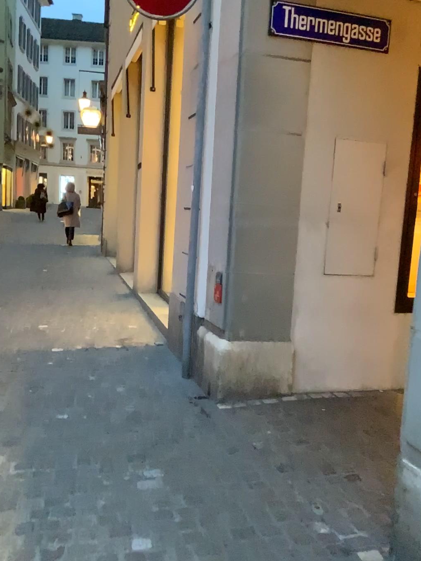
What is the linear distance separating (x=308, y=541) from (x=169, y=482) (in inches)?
29.9

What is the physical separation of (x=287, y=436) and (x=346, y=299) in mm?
1199

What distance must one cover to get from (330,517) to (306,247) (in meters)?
1.99

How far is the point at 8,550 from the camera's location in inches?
93.5

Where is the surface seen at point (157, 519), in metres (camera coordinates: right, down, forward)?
(-0.21, 0.97, 2.64)

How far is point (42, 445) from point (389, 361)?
246 cm

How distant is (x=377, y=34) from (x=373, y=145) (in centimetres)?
70

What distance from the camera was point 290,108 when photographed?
4.14m

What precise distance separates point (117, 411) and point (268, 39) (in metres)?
2.46

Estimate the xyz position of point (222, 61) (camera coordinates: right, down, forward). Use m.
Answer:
(0.07, -1.36, 4.12)

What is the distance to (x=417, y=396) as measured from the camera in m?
2.18

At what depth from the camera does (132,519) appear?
2635 mm

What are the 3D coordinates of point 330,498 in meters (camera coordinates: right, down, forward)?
(0.53, 0.96, 2.87)

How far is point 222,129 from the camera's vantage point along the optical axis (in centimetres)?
420

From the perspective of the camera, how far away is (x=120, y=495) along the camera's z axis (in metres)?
2.86

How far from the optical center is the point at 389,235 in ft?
14.7

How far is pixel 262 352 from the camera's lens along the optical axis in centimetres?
426

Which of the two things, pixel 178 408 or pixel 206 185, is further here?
pixel 206 185

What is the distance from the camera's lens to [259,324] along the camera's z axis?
4.28 m

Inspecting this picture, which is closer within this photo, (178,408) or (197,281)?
(178,408)
